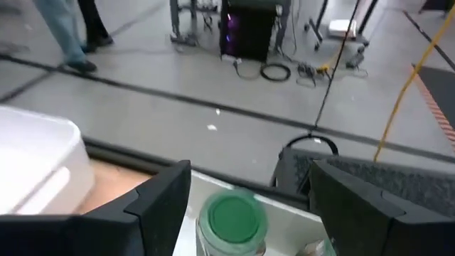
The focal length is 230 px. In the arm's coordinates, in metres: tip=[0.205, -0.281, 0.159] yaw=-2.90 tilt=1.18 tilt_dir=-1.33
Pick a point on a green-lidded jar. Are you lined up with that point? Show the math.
Green-lidded jar: pixel (232, 217)
Going straight down, the gripper lands at: (243, 221)
Error right in the picture ≈ -0.007 m
Error up in the picture ≈ 0.002 m
Picture right, in the arm's axes = (cos(yaw), sin(yaw)) = (cos(-2.90), sin(-2.90)) = (-0.971, -0.239)
Picture up, in the arm's axes = (-sin(yaw), cos(yaw)) = (0.239, -0.971)
Move = error right · picture right + error up · picture up = -0.007 · (-0.971, -0.239) + 0.002 · (0.239, -0.971) = (0.007, 0.000) m
New position = tip + move = (0.205, -0.281) + (0.007, 0.000) = (0.212, -0.281) m
Distance to move = √(0.007² + 0.000²) = 0.007 m
Lined up (within 0.02 m)? 0.007 < 0.02, so yes
